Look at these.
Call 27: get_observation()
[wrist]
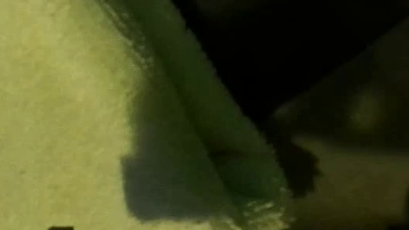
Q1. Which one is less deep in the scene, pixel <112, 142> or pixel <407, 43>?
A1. pixel <407, 43>

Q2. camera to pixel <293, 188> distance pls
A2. 17.9 cm

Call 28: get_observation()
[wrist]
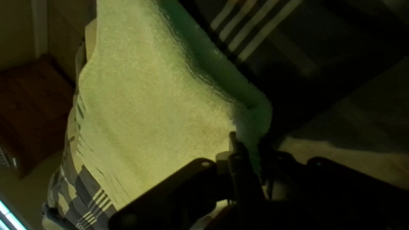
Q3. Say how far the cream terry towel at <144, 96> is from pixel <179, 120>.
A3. 4.7 cm

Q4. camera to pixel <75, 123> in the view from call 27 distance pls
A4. 19.9 cm

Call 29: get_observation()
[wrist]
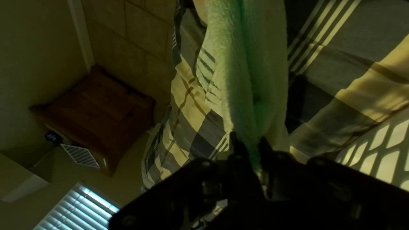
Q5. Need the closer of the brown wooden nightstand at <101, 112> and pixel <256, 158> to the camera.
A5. pixel <256, 158>

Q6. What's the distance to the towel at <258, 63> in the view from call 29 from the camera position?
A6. 15.3 cm

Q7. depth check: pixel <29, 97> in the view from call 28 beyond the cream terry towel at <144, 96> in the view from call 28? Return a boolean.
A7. true

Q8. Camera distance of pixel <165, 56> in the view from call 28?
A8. 17.2 cm

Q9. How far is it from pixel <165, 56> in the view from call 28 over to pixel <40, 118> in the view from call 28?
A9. 201.4 cm

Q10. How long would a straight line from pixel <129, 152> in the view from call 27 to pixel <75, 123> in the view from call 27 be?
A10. 2.5 cm

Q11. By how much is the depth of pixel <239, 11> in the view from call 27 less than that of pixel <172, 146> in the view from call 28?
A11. 6.7 cm

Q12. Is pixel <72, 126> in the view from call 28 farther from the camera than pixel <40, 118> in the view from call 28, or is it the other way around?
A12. pixel <40, 118> in the view from call 28

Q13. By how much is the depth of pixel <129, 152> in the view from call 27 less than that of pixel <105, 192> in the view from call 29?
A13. 198.8 cm

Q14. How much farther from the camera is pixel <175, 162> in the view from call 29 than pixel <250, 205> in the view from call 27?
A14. 73.2 cm

